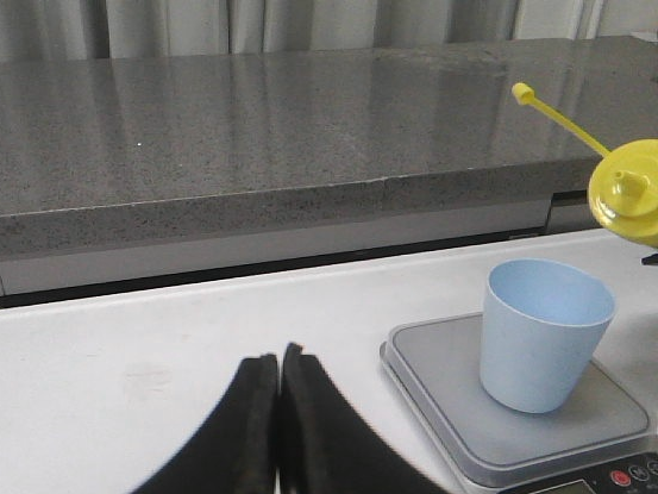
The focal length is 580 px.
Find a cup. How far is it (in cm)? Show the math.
Pixel: (532, 369)
Opposite edges: (498, 400), (566, 264)
Size in pixels = sqrt((566 - 498)**2 + (400 - 264)**2) = 152 px
Physical size ~ 10.0 cm
Depth = focal length * physical size / size in pixels = 580 * 10.0 / 152 = 38.2 cm
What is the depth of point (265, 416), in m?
0.09
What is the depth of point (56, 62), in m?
1.02
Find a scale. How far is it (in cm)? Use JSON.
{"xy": [569, 473], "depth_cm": 36.9}
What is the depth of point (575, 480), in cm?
36.5
